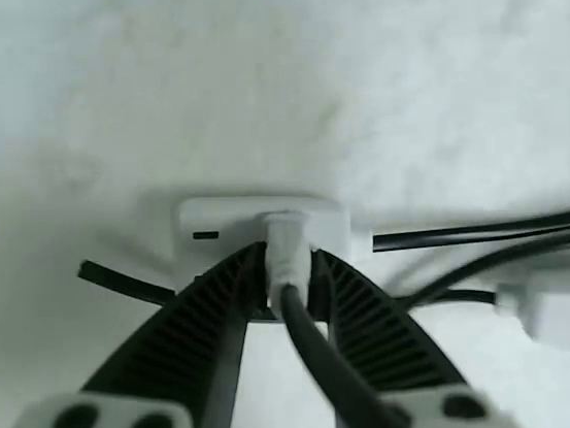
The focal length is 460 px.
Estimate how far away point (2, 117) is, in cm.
15.3
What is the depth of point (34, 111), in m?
0.153
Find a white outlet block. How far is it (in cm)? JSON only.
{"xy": [220, 220], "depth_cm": 15.3}
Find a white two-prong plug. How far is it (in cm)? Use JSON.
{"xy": [286, 251], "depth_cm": 13.1}
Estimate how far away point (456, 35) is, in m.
0.149
